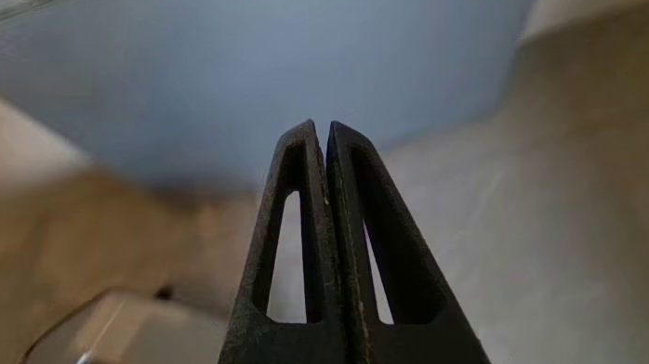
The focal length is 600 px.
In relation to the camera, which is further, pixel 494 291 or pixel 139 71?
pixel 494 291

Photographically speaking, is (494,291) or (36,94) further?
(494,291)

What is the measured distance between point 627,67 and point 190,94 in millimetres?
789

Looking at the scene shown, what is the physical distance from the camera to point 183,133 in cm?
79.3

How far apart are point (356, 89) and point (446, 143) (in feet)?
1.03

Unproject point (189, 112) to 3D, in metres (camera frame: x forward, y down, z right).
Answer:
(0.744, -0.087, -0.172)

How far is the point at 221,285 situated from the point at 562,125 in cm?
65.0

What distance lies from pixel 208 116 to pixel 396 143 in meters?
0.42

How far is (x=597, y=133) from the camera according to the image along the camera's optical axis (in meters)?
1.06

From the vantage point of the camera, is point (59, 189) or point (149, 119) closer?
point (149, 119)

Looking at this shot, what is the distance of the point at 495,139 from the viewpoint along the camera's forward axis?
1076 millimetres

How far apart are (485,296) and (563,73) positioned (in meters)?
0.42

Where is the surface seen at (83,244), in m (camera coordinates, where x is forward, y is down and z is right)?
(1.100, 0.117, -0.454)

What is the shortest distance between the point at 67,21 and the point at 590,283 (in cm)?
86.7

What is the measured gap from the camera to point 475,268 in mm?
1026

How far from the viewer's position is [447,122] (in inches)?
41.63

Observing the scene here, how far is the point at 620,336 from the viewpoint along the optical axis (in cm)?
98.1

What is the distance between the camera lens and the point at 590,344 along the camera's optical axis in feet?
3.22

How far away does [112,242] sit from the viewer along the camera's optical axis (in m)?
1.10

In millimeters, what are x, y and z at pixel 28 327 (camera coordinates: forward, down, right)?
(1077, 268, -548)

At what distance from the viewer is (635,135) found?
105.6 cm
